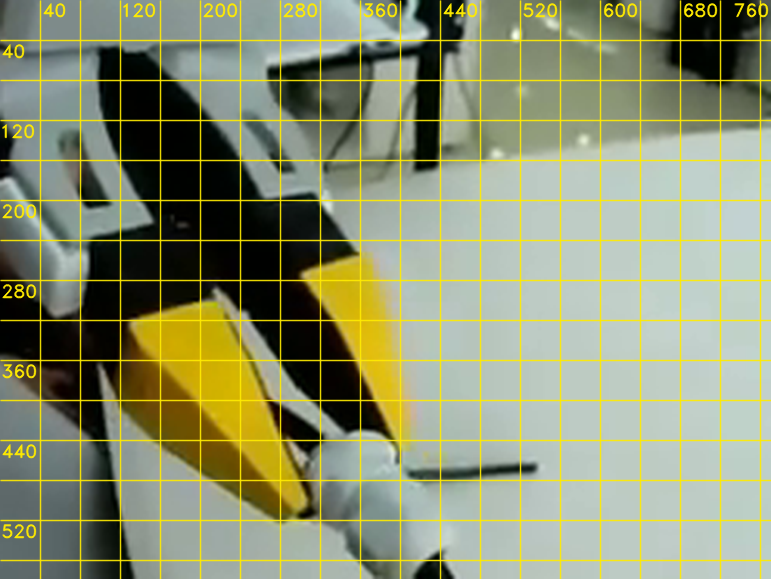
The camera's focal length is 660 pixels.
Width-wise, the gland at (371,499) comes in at 1.7 cm.
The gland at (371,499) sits 11.4 cm from the camera.
